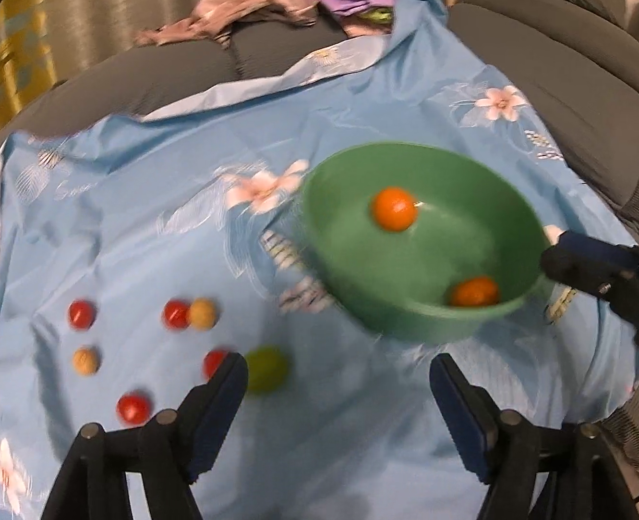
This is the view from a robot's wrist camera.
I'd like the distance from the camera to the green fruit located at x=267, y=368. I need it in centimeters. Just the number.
18.6
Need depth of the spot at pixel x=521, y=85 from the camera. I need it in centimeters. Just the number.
47.8
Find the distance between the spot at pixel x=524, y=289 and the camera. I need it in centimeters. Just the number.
18.0
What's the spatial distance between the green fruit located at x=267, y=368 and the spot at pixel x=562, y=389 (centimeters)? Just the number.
25.3
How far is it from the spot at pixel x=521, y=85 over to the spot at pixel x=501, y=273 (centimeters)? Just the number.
57.6
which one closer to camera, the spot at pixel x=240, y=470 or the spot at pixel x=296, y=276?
spot at pixel x=240, y=470
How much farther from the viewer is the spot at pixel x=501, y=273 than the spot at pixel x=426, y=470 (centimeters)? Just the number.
8.8
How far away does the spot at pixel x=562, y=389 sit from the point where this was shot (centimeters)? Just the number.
17.5
